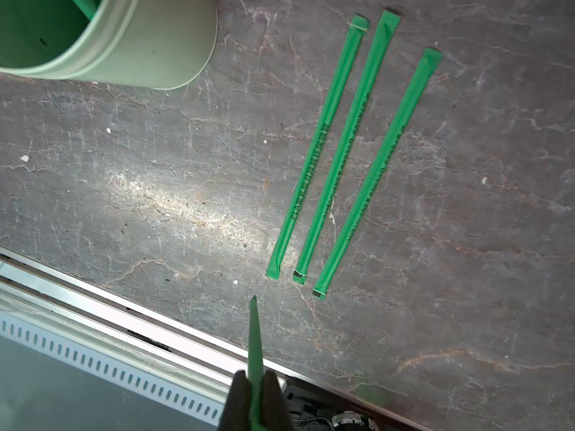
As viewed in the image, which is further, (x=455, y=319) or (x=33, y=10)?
(x=455, y=319)

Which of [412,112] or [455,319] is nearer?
[412,112]

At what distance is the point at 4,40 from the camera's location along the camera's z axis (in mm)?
151

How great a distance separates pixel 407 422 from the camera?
0.390m

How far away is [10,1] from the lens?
16.4cm

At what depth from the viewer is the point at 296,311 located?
0.343m

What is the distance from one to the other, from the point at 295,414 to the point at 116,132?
0.369 meters

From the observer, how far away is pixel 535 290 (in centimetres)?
32.9

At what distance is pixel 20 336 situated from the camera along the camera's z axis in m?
0.361

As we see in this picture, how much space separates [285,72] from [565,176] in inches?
10.41

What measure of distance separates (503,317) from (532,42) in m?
0.244

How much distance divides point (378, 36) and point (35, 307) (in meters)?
0.469

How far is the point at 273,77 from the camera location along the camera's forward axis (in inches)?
10.56

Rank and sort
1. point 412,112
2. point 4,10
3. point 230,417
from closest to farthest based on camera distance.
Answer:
point 230,417 < point 4,10 < point 412,112

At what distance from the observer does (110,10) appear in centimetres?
12.0

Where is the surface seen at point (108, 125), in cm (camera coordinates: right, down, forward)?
(-17.8, -8.3, 28.2)

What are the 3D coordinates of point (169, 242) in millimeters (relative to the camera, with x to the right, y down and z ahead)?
(-131, 28, 319)

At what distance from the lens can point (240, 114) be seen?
0.278 metres

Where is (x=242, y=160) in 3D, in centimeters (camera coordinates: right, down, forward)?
(-4.5, -5.0, 29.1)

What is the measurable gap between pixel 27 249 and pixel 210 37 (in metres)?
0.310

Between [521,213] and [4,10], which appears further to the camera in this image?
[521,213]

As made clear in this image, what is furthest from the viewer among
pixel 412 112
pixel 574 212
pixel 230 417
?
pixel 574 212

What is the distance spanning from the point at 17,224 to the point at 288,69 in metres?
0.340
